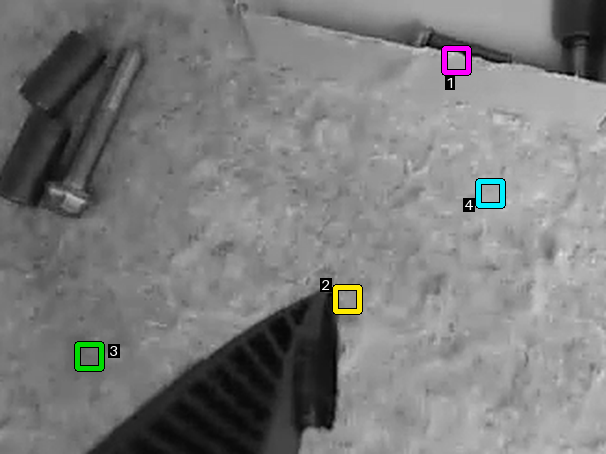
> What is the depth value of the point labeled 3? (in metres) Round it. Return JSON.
{"result_m": 0.34}
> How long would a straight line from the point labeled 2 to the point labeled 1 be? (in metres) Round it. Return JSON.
{"result_m": 0.10}
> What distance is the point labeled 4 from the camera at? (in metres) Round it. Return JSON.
{"result_m": 0.34}
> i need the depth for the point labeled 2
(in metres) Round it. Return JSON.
{"result_m": 0.33}
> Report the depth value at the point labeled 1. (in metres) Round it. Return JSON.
{"result_m": 0.30}
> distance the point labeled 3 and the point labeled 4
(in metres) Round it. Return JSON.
{"result_m": 0.17}
